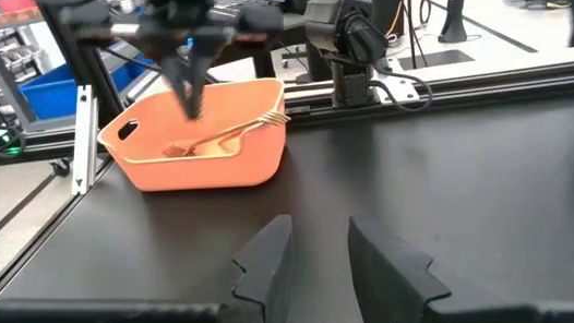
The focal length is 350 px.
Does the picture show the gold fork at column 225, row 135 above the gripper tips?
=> yes
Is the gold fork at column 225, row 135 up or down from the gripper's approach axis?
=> down
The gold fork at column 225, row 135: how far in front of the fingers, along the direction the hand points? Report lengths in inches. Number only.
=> 15.0
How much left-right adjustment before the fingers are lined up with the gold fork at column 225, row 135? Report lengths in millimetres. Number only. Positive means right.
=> -99
